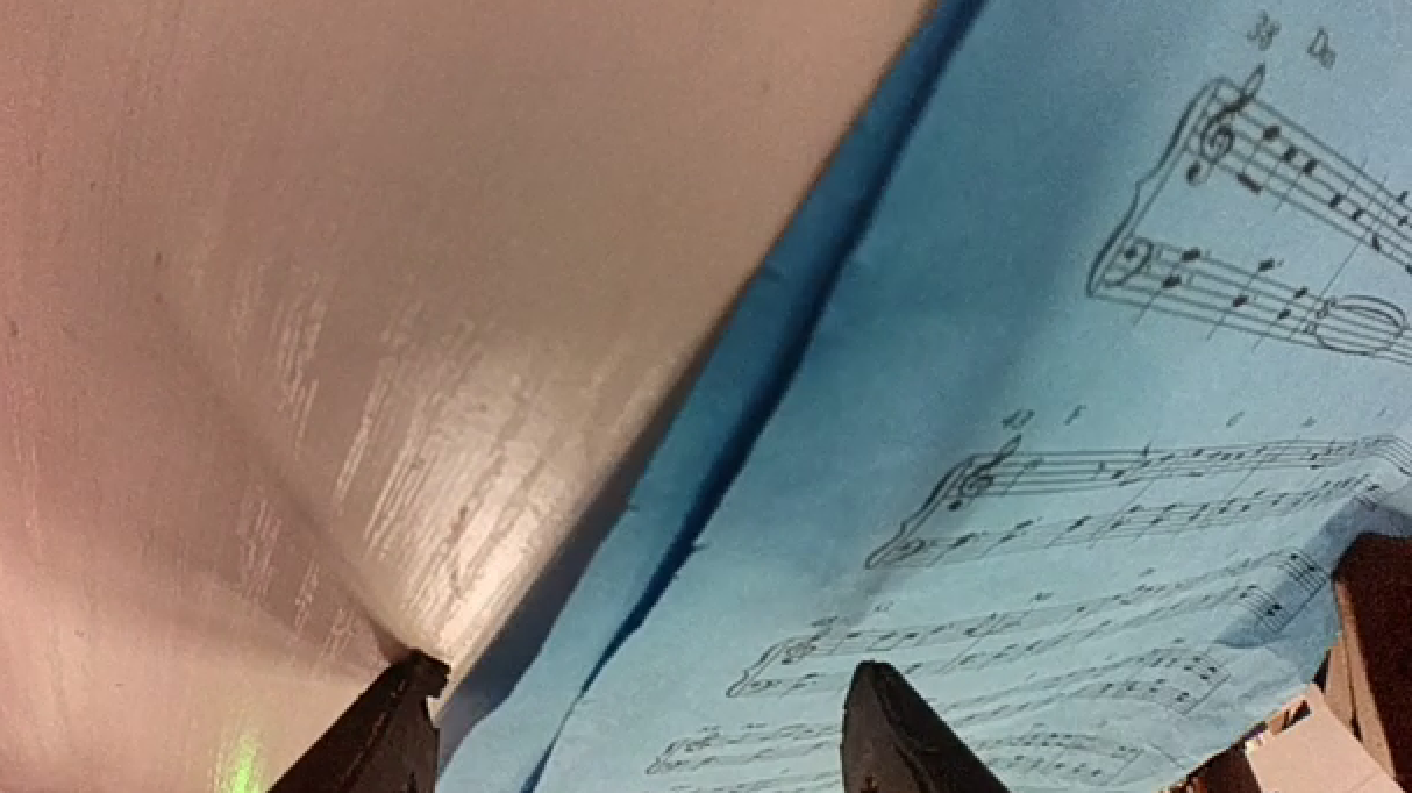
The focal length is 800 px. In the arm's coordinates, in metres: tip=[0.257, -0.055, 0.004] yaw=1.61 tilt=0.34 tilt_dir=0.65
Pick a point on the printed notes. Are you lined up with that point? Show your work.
Printed notes: pixel (1134, 470)
Going straight down, the gripper lands at: (633, 664)
Offset right in the image ≈ 0.067 m
Offset up in the image ≈ 0.024 m
Image right, in the arm's axes = (cos(yaw), sin(yaw)) = (cos(1.61), sin(1.61)) = (-0.039, 0.999)
Image up, in the arm's axes = (-sin(yaw), cos(yaw)) = (-0.999, -0.039)
Move = offset right * image right + offset up * image up = 0.067 * (-0.039, 0.999) + 0.024 * (-0.999, -0.039) = (-0.027, 0.066) m
Target = tip + move = (0.257, -0.055) + (-0.027, 0.066) = (0.230, 0.011) m
Distance to move = sqrt((-0.027)^2 + 0.066^2) = 0.071 m
Lined up (within 0.02 m)? 0.071 >= 0.02, so no
